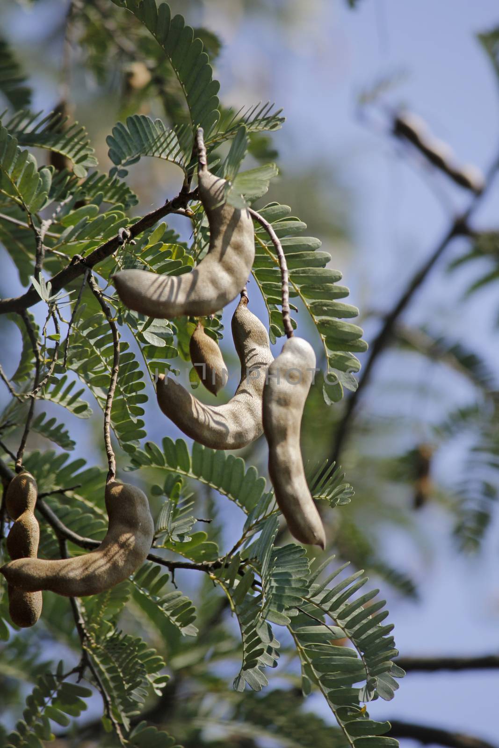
**What's the camera's distance to the thin twig at (112, 377)?
A. 66.7cm B. 40.5cm C. 24.5cm D. 110.1cm**
A. 66.7cm

**I'm trying to tell which is farther from the camera, the blurred tamarind pod in background at (207, 360) or the curved tamarind pod at (288, 438).
A. the curved tamarind pod B. the blurred tamarind pod in background**
B. the blurred tamarind pod in background

**What depth does the camera see pixel (132, 290) at?
A. 57.9cm B. 29.8cm C. 15.3cm**
A. 57.9cm

**What is the depth value of pixel (312, 297)?
A. 73.1cm B. 35.9cm**
A. 73.1cm

**Compute the norm of the vector from pixel (132, 290) to the curved tamarind pod at (288, 438).
A. 11.0cm B. 22.5cm**
A. 11.0cm

